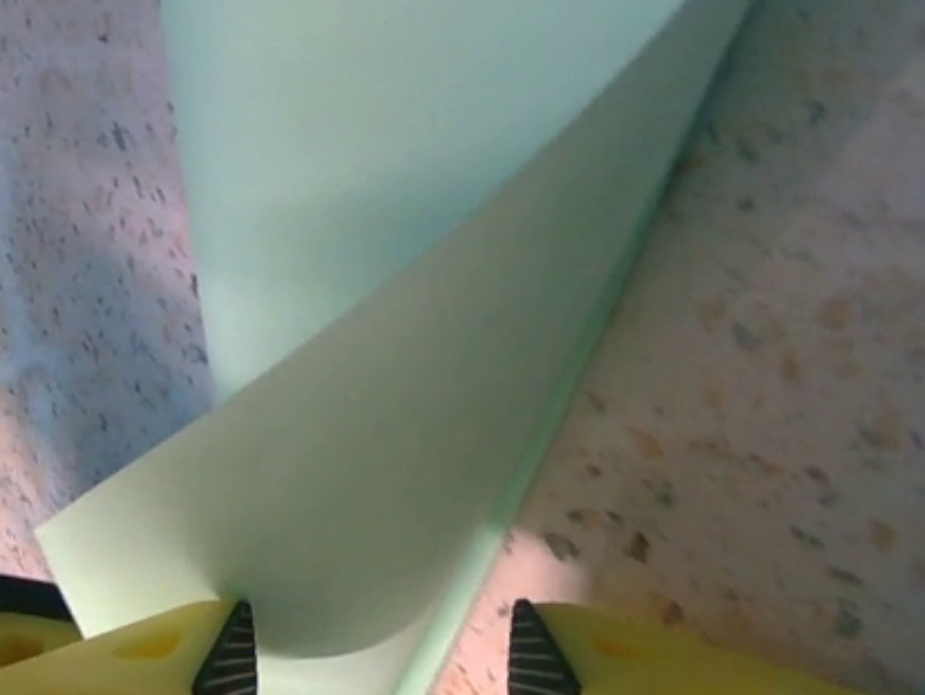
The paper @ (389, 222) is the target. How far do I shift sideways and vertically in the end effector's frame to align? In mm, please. Right 1mm and up 37mm.
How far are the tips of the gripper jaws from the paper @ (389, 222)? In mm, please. 47mm.
